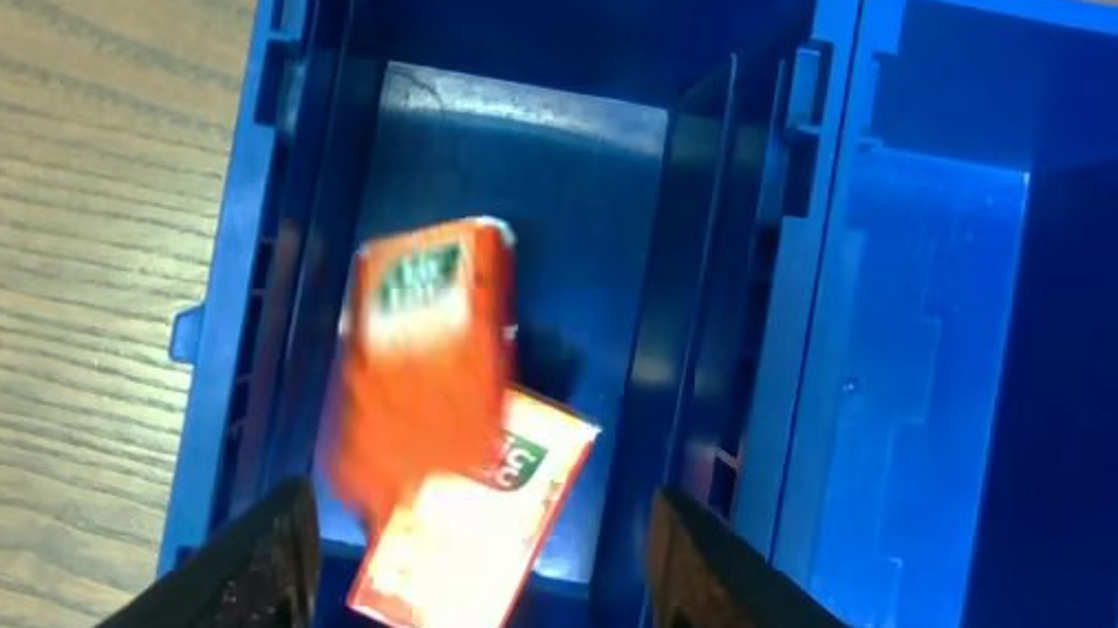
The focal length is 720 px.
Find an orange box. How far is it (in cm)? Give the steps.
Position in the image: (450, 556)
Opposite edges: (419, 489), (539, 549)
Size in pixels = sqrt((539 - 419)^2 + (549 - 489)^2) = 134 px
Real size: about 3.0 cm
Depth = focal length * real size / size in pixels = 720 * 3.0 / 134 = 16.1 cm
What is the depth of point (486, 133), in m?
0.194
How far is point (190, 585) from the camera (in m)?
0.070
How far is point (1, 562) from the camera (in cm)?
19.9
